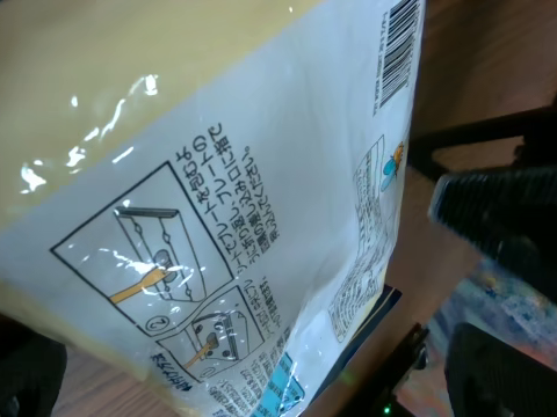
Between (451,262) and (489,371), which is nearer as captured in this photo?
(489,371)

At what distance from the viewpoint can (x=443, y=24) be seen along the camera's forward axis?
0.169m

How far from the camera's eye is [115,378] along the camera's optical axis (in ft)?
0.381

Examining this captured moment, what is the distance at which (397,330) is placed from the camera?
1.538ft

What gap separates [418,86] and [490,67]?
0.097 meters

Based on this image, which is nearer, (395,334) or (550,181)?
(550,181)

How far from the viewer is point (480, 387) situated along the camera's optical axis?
0.079 meters

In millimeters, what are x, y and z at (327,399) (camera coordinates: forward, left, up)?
(372, -48, -187)

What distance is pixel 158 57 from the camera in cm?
4.6

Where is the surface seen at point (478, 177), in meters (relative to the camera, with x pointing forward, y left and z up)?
(0.122, -0.062, 0.010)

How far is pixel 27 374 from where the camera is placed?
0.222 ft

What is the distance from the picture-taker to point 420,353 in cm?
57.2

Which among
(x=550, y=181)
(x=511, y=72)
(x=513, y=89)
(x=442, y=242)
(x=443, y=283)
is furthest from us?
(x=443, y=283)

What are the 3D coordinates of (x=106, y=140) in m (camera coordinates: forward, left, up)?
(0.044, 0.021, 0.008)

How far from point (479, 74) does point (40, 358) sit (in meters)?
0.259

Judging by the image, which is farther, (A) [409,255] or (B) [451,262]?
(B) [451,262]

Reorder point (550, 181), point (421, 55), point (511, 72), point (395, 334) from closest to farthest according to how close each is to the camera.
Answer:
point (550, 181) → point (421, 55) → point (511, 72) → point (395, 334)

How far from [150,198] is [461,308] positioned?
115.0 cm

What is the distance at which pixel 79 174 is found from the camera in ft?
0.140

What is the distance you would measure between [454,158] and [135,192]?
275mm

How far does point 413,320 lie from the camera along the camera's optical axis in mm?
518

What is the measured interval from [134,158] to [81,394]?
0.097 metres

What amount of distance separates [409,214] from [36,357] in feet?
0.789
